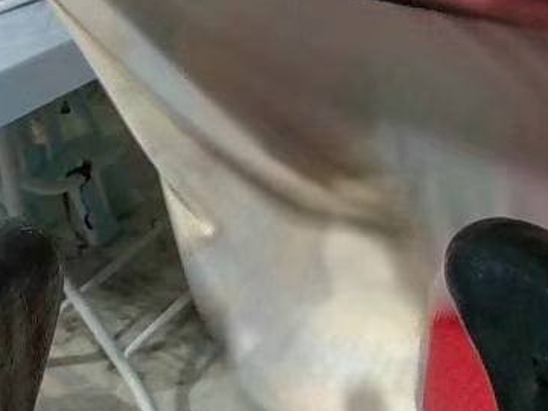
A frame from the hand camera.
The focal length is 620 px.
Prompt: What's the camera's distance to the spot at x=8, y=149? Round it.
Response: 31 in

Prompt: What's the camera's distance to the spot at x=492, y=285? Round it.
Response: 4 in

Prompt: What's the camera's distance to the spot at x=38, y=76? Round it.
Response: 20 in

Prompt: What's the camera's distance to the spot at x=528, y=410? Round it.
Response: 3 in

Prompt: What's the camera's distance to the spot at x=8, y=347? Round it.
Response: 3 in

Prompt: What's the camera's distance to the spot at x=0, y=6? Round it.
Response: 28 in

